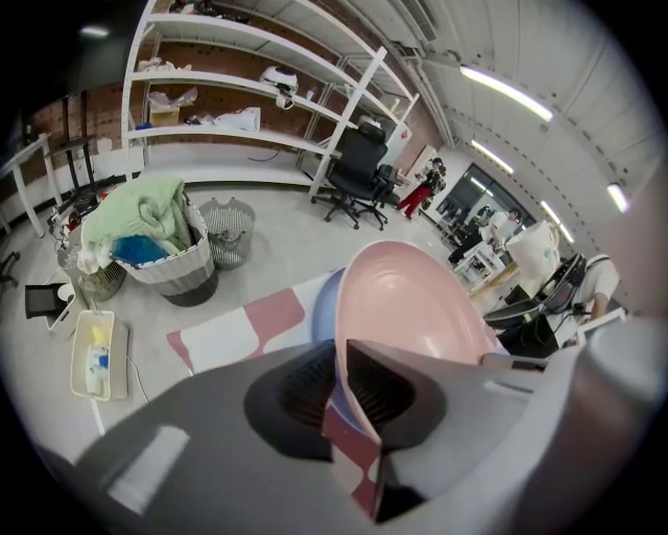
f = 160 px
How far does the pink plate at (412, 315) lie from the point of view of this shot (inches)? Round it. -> approx. 7in
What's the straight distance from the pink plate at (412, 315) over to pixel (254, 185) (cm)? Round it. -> approx. 202cm
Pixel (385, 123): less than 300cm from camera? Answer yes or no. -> yes
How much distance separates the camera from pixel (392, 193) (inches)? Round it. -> approx. 82in
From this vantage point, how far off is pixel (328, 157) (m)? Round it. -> approx. 1.63m
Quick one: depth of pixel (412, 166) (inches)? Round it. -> approx. 156in
